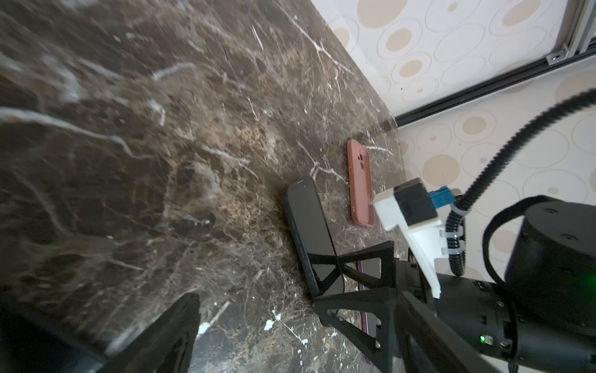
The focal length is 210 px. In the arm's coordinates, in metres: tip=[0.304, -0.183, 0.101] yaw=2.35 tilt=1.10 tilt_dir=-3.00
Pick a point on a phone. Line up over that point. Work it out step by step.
Phone: pixel (303, 209)
Where the gripper would land: (196, 292)
Offset right in the picture ≈ 0.106 m
Offset up in the picture ≈ 0.073 m
Picture right, in the arm's axes = (cos(yaw), sin(yaw)) = (cos(2.35), sin(2.35)) = (-0.703, 0.711)
Picture up, in the arm's axes = (-sin(yaw), cos(yaw)) = (-0.711, -0.703)
Move = offset right × picture right + offset up × picture up = 0.106 × (-0.703, 0.711) + 0.073 × (-0.711, -0.703) = (-0.126, 0.024) m
Goal = tip + move = (0.304, -0.183) + (-0.126, 0.024) = (0.178, -0.159) m
Length of the move = √((-0.126)² + 0.024²) = 0.128 m
Lined up already (within 0.02 m)? 0.128 ≥ 0.02, so no
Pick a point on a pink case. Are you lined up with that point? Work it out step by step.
Pink case: pixel (358, 159)
Where the gripper would land: (196, 292)
Offset right in the picture ≈ 0.294 m
Offset up in the picture ≈ 0.201 m
Picture right, in the arm's axes = (cos(yaw), sin(yaw)) = (cos(2.35), sin(2.35)) = (-0.703, 0.711)
Picture up, in the arm's axes = (-sin(yaw), cos(yaw)) = (-0.711, -0.703)
Move = offset right × picture right + offset up × picture up = 0.294 × (-0.703, 0.711) + 0.201 × (-0.711, -0.703) = (-0.350, 0.068) m
Goal = tip + move = (0.304, -0.183) + (-0.350, 0.068) = (-0.046, -0.115) m
Length of the move = √((-0.350)² + 0.068²) = 0.357 m
Lined up (within 0.02 m)? 0.357 ≥ 0.02, so no
